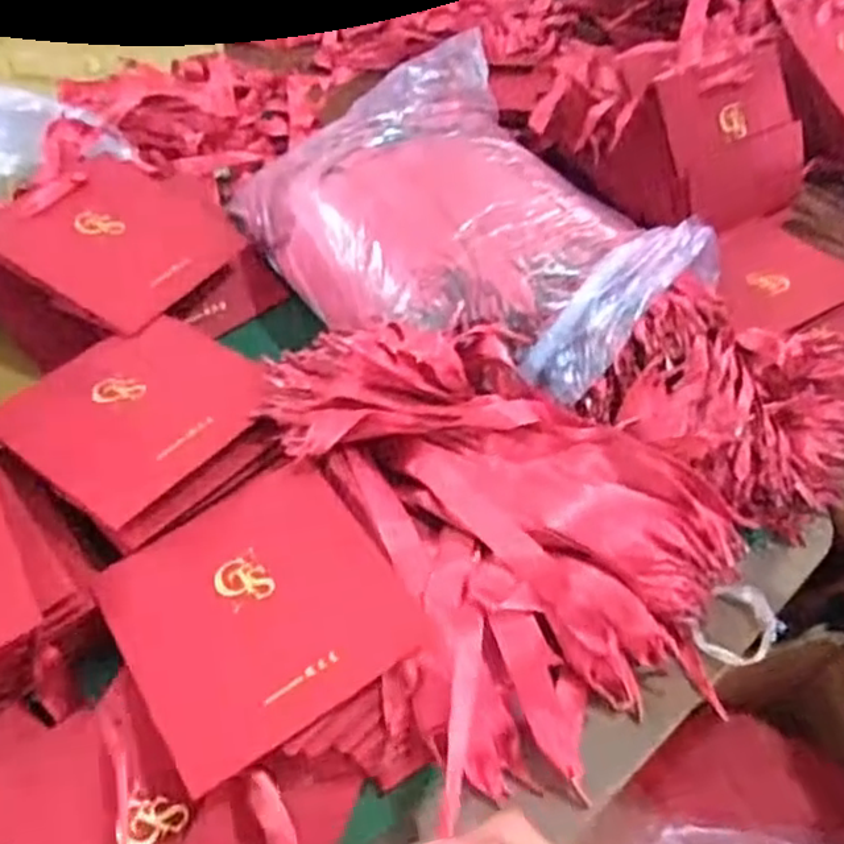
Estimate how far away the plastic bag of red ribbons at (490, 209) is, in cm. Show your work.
Edge pixels: (315, 131), (603, 375)
Physical size ≈ 28.7 cm
Size in pixels = sqrt((603 - 315)^2 + (375 - 131)^2) = 377 px
Focal length ≈ 820 px
Depth = focal length * physical size / size in pixels = 820 * 28.7 / 377 = 62.4 cm
